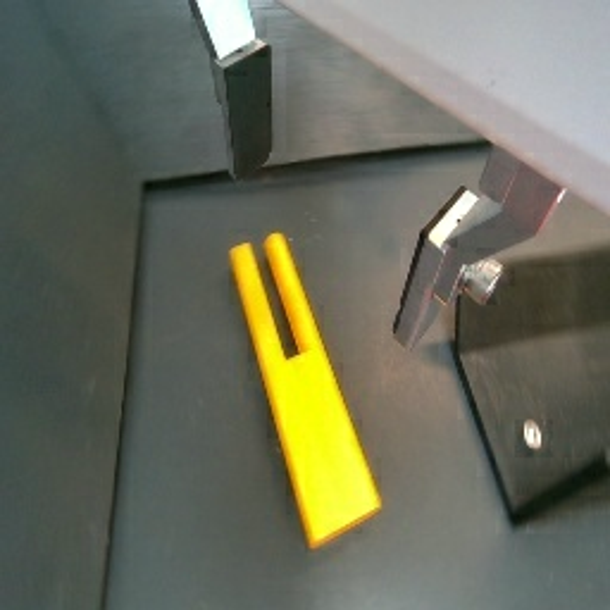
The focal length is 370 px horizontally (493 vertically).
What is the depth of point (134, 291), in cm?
25.8
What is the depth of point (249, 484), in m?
0.204
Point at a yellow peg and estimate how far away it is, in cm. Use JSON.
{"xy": [332, 480], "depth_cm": 19.1}
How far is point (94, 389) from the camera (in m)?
0.203
